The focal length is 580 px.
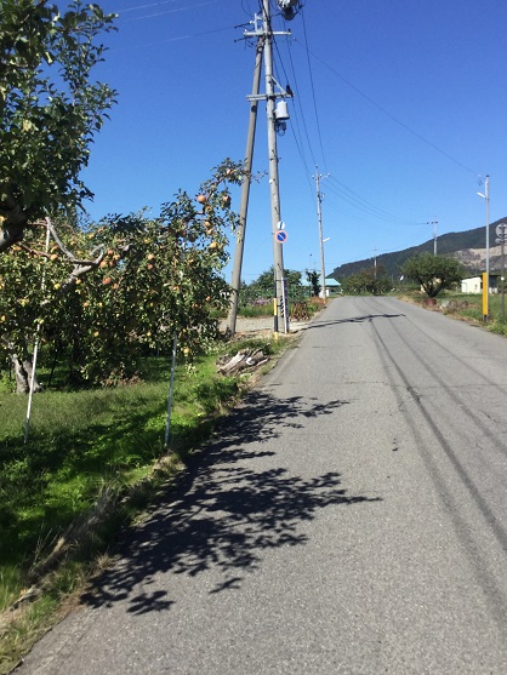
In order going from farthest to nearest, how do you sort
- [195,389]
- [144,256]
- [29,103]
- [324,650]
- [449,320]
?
[449,320]
[195,389]
[144,256]
[29,103]
[324,650]

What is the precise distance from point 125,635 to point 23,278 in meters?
5.40

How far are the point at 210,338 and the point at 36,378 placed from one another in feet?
24.7

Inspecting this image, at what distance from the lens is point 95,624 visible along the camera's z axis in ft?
10.6

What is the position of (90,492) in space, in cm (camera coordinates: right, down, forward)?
(-158, 150, 554)

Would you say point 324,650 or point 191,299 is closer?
point 324,650

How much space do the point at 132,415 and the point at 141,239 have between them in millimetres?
4011

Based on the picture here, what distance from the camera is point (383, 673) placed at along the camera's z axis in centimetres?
267

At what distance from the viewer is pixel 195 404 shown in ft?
30.7

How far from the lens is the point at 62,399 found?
35.4ft

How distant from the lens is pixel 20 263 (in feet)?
24.7

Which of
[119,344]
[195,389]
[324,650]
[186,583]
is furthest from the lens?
[195,389]

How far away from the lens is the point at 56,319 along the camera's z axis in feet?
24.9

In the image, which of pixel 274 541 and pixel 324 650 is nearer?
pixel 324 650

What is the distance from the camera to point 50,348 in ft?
40.5

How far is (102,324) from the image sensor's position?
24.3ft

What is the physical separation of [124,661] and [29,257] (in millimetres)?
6030

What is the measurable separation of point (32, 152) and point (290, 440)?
4.40 m

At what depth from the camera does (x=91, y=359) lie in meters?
9.17

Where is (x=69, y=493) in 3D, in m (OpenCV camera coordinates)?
(-1.80, 1.53, 5.60)

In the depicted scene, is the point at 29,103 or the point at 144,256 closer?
the point at 29,103

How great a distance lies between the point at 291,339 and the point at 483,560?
16.4 meters

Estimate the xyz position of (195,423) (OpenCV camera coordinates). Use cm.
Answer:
(-82, 122, 816)
